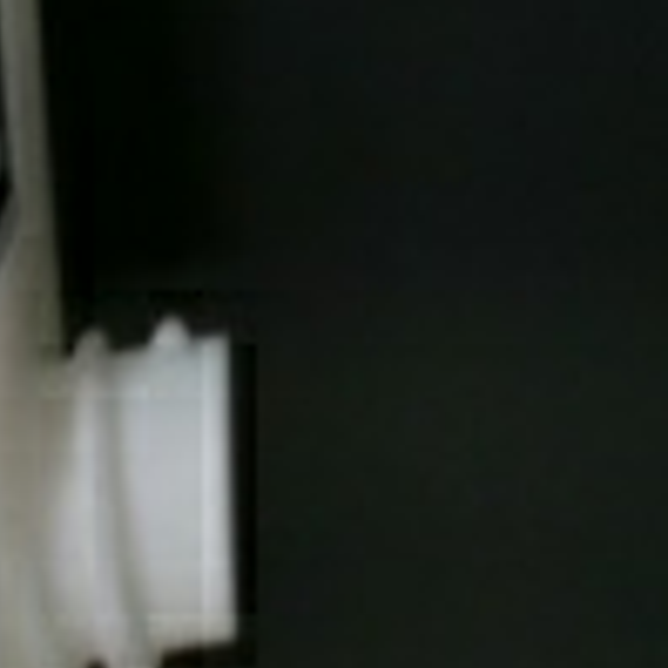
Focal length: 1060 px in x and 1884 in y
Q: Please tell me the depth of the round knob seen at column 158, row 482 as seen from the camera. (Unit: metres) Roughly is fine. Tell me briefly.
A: 0.12 m.
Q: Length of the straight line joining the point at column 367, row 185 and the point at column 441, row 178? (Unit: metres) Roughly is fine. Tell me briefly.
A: Looks like 0.01 m.
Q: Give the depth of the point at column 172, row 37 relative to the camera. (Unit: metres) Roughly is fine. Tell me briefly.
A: I'd say 0.15 m.
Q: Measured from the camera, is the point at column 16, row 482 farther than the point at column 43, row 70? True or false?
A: False
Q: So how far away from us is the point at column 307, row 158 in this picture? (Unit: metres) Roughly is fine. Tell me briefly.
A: 0.15 m, roughly.
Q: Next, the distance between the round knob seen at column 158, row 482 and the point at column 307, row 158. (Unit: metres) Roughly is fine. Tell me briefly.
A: Estimated: 0.04 m.
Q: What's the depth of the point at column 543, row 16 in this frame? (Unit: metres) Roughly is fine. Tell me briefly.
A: The point at column 543, row 16 sits about 0.15 m away.
